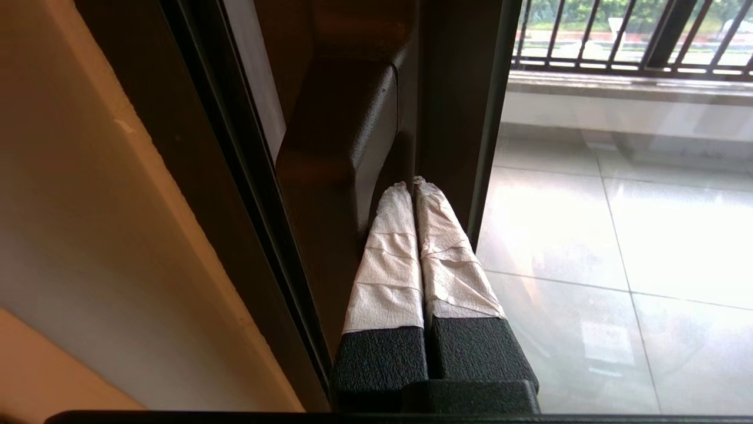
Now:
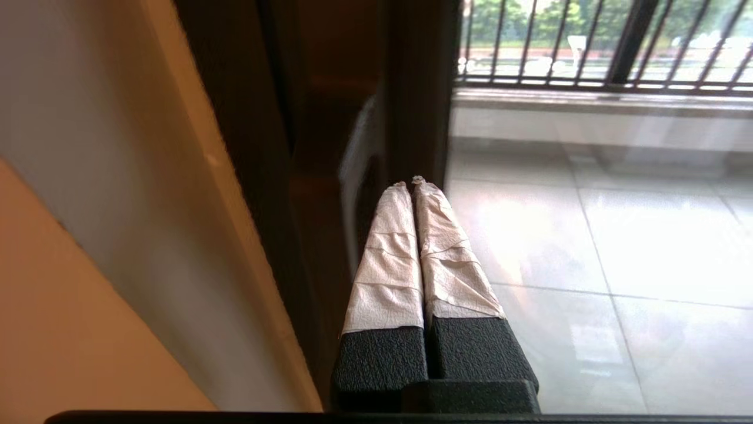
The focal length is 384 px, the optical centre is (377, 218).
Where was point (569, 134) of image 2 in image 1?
[597, 121]
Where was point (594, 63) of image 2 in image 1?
[632, 45]
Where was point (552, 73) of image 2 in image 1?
[582, 54]
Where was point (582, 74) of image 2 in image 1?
[616, 56]
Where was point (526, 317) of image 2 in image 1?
[536, 311]
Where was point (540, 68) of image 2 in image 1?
[572, 50]
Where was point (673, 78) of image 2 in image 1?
[718, 62]
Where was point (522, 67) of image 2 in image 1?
[550, 48]
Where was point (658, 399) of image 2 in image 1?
[672, 403]
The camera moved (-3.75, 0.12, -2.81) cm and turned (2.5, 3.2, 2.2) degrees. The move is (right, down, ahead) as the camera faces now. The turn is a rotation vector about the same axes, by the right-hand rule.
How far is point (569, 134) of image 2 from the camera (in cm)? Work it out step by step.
In image 1: (597, 121)
Lens distortion: small
Without the rotation = (597, 121) rotated by (-2.5, -3.2, -2.2) degrees = (564, 134)
Disparity in x = 564 - 569 = -5 px, too small to triangulate
Depth by eye ≈ 198.3 cm
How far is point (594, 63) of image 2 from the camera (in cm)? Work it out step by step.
In image 1: (632, 45)
Lens distortion: small
Without the rotation = (632, 45) rotated by (-2.5, -3.2, -2.2) degrees = (592, 61)
Disparity in x = 592 - 594 = -2 px, too small to triangulate
Depth by eye ≈ 196.9 cm
